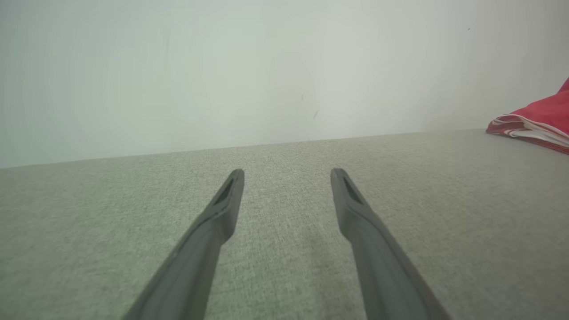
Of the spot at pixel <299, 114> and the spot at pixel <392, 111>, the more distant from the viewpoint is the spot at pixel <392, 111>.
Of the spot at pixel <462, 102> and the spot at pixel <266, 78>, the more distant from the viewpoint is the spot at pixel <462, 102>.
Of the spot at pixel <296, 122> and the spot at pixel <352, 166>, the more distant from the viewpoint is the spot at pixel <296, 122>.
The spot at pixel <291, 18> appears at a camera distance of 37.6 cm.
